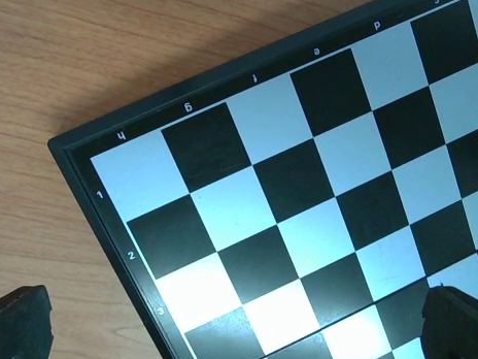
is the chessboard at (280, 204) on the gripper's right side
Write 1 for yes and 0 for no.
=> 1
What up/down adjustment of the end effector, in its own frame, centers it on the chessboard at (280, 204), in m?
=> Down 0.026 metres.
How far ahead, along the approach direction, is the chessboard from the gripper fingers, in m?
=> 0.095 metres.
